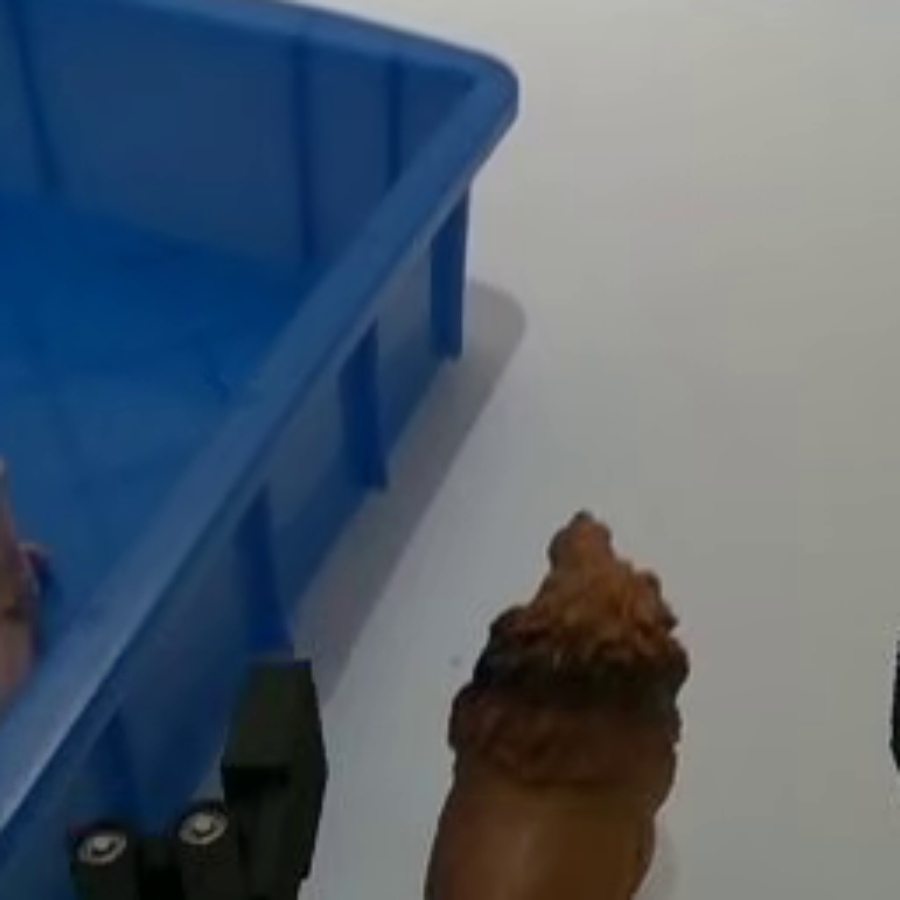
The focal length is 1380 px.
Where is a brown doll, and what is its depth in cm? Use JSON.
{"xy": [562, 719], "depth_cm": 19.4}
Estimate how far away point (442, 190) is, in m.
0.270
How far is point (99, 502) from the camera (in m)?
0.292
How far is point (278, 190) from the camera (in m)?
0.339
